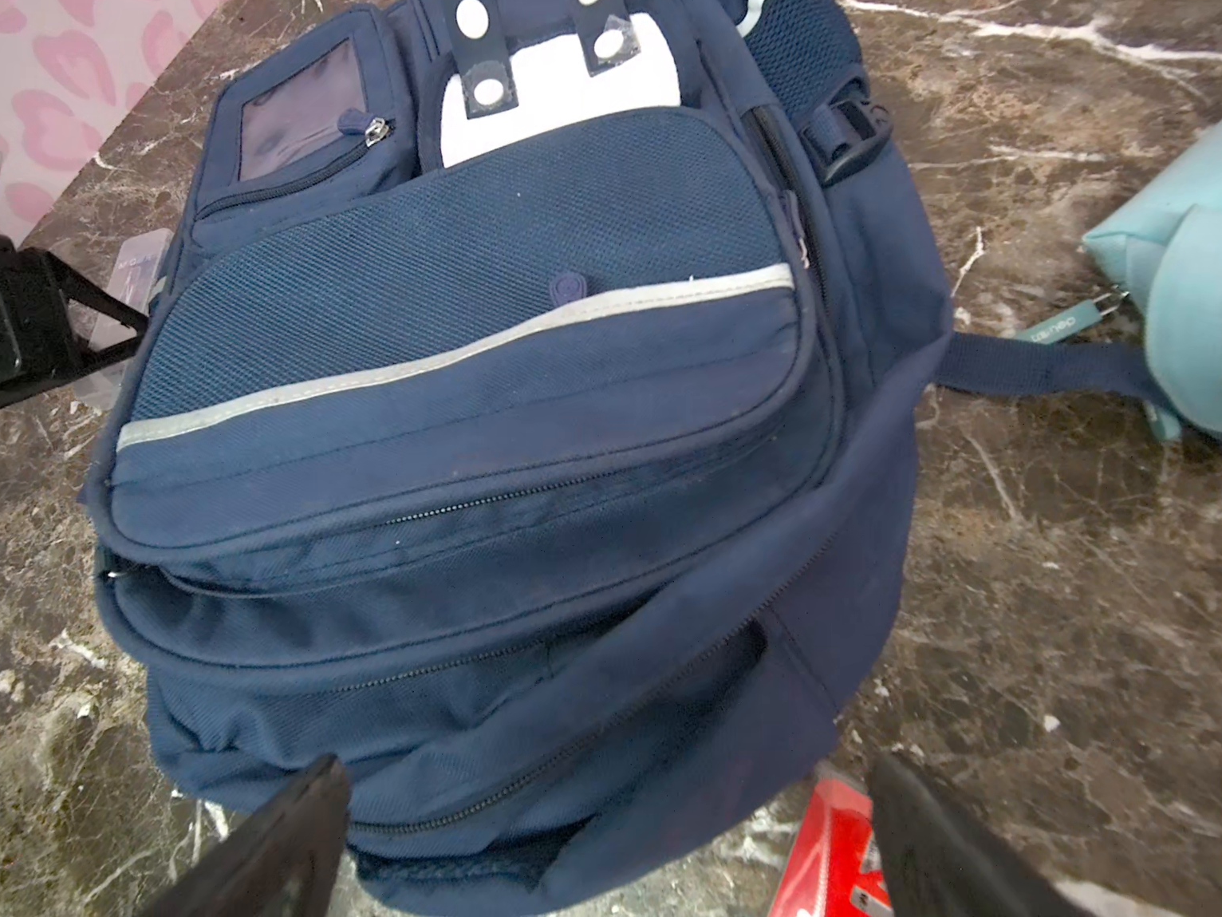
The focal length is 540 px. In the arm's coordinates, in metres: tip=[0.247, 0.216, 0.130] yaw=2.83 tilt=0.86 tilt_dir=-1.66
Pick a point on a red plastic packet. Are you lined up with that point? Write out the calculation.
Red plastic packet: at (830, 885)
Spot straight below the gripper: (656, 711)
Gap right in the picture: about 0.047 m
Gap up in the picture: about -0.051 m
Picture right, in the arm's axes = (cos(yaw), sin(yaw)) = (cos(2.83), sin(2.83)) = (-0.952, 0.307)
Picture up, in the arm's axes = (-sin(yaw), cos(yaw)) = (-0.307, -0.952)
Move = gap right * picture right + gap up * picture up = 0.047 * (-0.952, 0.307) + (-0.051) * (-0.307, -0.952) = (-0.029, 0.063) m
New position = tip + move = (0.247, 0.216) + (-0.029, 0.063) = (0.218, 0.279) m
Distance to move = sqrt((-0.029)^2 + 0.063^2) = 0.069 m
Lined up (within 0.02 m)? 0.069 >= 0.02, so no
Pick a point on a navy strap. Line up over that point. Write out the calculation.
Navy strap: at (990, 366)
Spot straight below the gripper: (656, 711)
Gap right in the picture: about 0.138 m
Gap up in the picture: about 0.121 m
Picture right, in the arm's axes = (cos(yaw), sin(yaw)) = (cos(2.83), sin(2.83)) = (-0.952, 0.307)
Picture up, in the arm's axes = (-sin(yaw), cos(yaw)) = (-0.307, -0.952)
Move = gap right * picture right + gap up * picture up = 0.138 * (-0.952, 0.307) + 0.121 * (-0.307, -0.952) = (-0.169, -0.073) m
New position = tip + move = (0.247, 0.216) + (-0.169, -0.073) = (0.078, 0.143) m
Distance to move = sqrt((-0.169)^2 + (-0.073)^2) = 0.184 m
Already lined up (within 0.02 m)? 0.184 >= 0.02, so no
